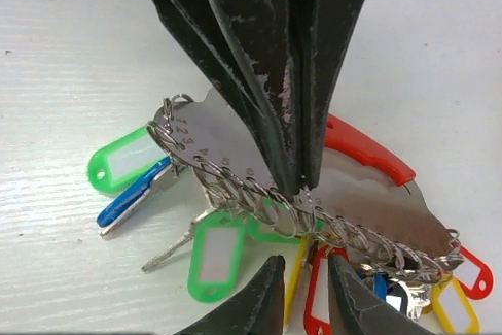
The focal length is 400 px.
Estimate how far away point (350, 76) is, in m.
0.239
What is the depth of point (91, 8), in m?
0.206
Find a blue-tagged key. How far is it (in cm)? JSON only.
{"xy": [159, 176], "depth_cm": 18.9}
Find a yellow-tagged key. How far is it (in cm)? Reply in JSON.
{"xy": [450, 303], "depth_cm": 22.6}
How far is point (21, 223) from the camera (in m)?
0.178
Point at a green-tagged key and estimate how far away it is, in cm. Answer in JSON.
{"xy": [118, 163], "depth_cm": 19.3}
